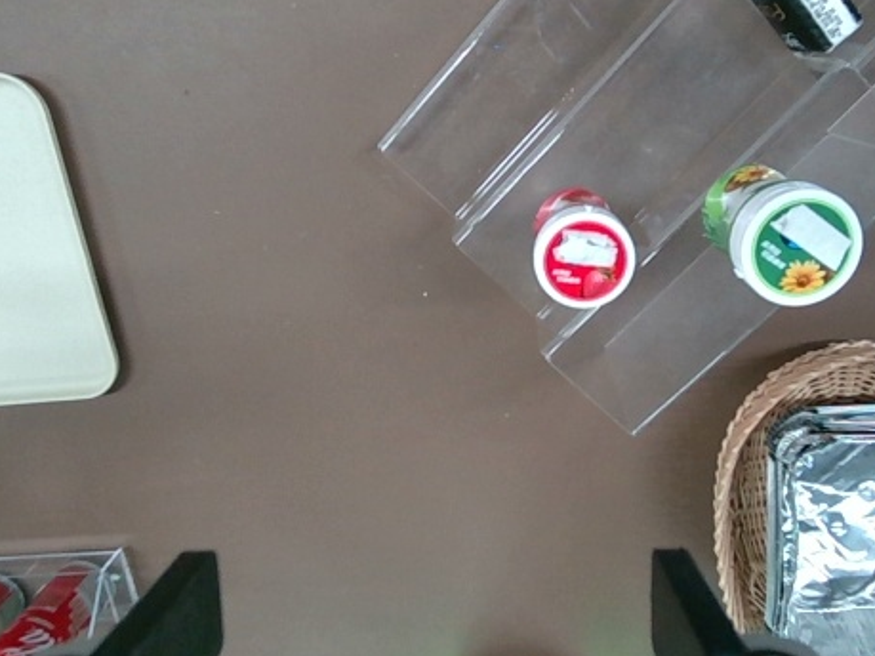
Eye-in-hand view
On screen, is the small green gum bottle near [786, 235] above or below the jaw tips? Above.
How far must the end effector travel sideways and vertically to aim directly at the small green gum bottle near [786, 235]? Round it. Right 14cm, up 6cm.
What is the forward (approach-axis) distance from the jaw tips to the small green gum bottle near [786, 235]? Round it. Around 18cm.
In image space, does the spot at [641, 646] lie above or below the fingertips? Below.
